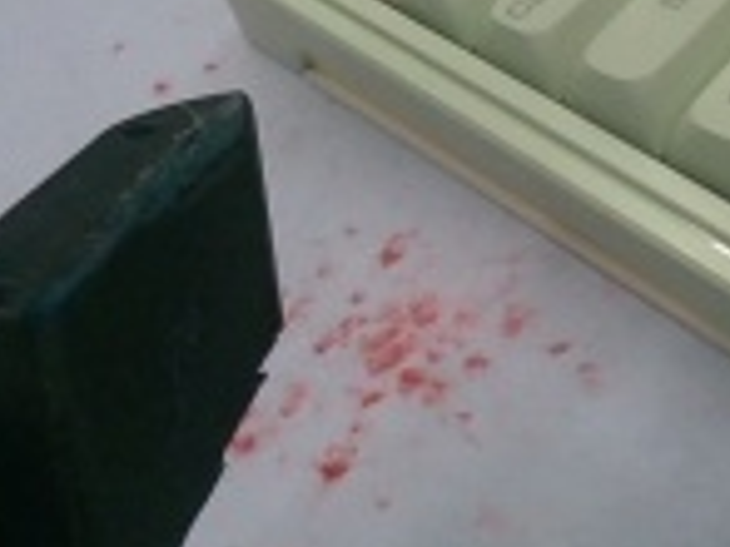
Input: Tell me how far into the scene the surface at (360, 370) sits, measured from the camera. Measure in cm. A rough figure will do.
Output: It's 17 cm away.
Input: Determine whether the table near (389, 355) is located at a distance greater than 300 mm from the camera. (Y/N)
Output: N
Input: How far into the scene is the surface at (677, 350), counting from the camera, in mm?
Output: That's 141 mm.
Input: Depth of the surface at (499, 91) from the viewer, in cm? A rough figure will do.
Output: The surface at (499, 91) sits about 15 cm away.
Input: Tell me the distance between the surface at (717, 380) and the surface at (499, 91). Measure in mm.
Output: Looks like 49 mm.
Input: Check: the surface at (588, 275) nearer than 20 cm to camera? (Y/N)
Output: Y
